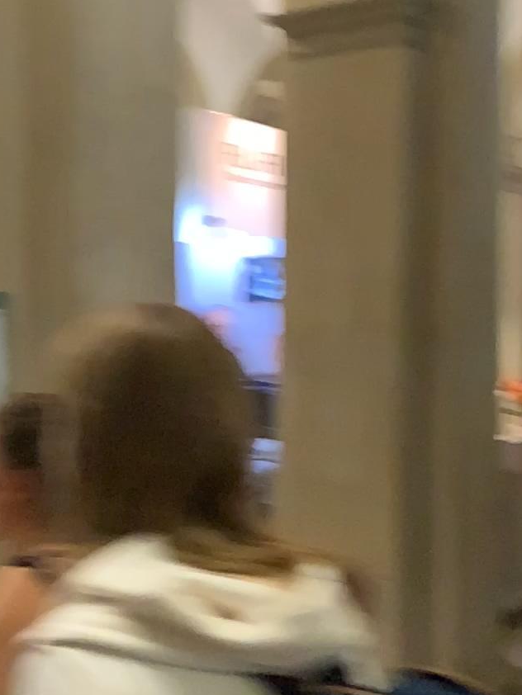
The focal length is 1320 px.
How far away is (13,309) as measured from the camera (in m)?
3.53

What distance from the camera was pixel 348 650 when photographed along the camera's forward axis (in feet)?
3.47

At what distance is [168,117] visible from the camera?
13.0 ft

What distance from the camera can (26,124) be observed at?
3.60 metres

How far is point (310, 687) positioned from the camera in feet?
3.46

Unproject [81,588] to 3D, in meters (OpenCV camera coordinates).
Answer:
(-0.15, 0.21, 1.11)

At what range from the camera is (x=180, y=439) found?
1155 millimetres

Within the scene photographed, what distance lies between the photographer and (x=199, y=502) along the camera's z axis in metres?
1.17

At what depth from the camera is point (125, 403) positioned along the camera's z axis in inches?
45.6

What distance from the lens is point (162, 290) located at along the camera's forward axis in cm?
389
